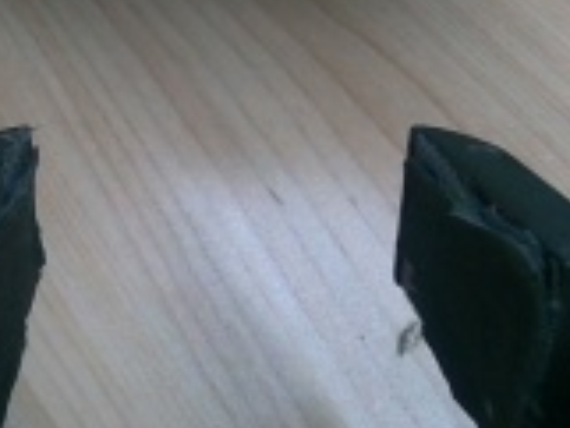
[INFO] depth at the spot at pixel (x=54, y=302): 0.166 metres
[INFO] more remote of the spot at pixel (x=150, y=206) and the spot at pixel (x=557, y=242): The spot at pixel (x=150, y=206)
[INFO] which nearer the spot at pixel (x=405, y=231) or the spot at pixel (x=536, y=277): The spot at pixel (x=536, y=277)
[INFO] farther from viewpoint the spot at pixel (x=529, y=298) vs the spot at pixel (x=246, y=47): The spot at pixel (x=246, y=47)
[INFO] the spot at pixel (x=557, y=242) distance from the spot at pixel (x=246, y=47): 0.132 metres
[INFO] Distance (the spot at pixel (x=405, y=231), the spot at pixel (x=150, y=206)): 0.086 metres
